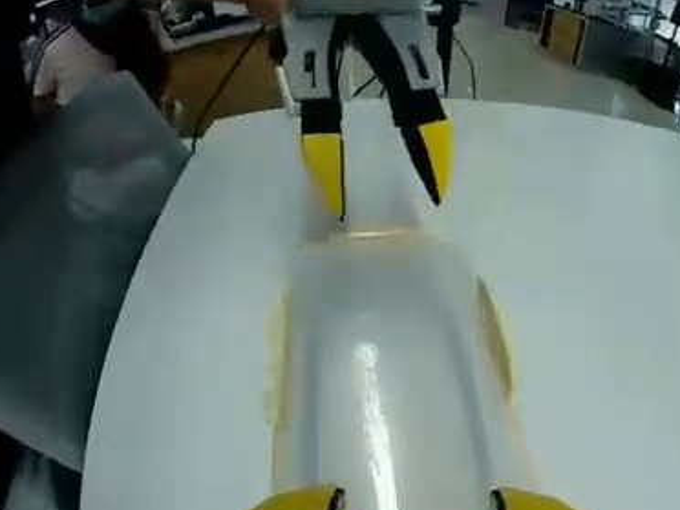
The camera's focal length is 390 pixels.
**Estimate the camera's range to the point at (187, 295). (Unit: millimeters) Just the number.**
313

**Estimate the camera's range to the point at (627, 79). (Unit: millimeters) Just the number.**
3365

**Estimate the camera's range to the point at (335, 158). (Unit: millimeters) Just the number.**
206

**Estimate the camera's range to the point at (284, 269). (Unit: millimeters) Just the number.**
324

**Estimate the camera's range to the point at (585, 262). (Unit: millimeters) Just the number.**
305

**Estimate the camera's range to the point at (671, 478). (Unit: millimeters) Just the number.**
152

